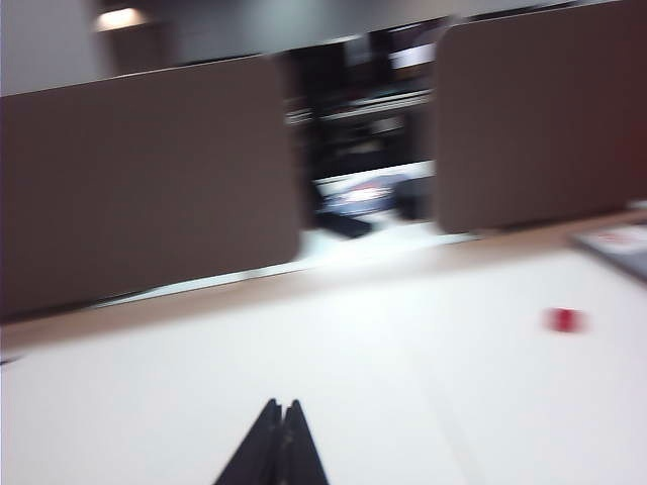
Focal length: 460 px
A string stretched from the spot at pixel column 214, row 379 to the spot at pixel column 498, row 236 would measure 20.9 in.
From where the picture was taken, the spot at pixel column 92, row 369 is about 22.8 in away.
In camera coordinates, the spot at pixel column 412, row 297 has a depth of 25.0 in.
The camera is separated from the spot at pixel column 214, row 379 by 20.6 in.
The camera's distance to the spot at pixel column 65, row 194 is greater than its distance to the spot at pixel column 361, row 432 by 10.3 in.
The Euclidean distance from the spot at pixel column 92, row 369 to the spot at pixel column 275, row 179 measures 14.0 in.
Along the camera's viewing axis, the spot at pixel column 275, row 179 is 27.8 in out.
